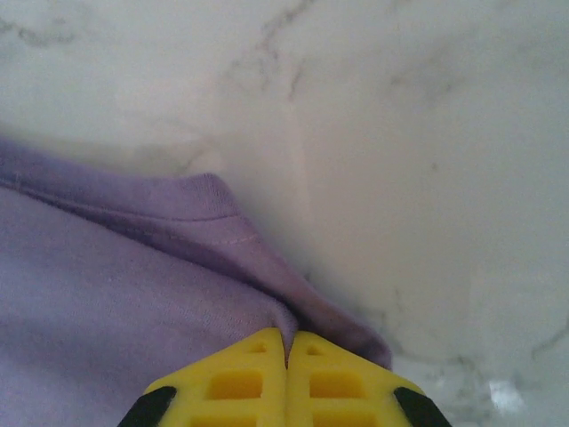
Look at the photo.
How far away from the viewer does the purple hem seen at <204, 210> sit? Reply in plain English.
Seen from the camera, the purple hem seen at <204, 210> lies at a depth of 10 centimeters.
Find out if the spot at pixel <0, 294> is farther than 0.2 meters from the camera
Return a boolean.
false
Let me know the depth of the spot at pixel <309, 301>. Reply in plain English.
The estimated depth of the spot at pixel <309, 301> from the camera is 9 centimeters.
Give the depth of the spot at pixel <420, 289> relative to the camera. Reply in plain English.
The spot at pixel <420, 289> is at a depth of 9 centimeters.
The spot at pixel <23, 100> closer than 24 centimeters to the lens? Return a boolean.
true
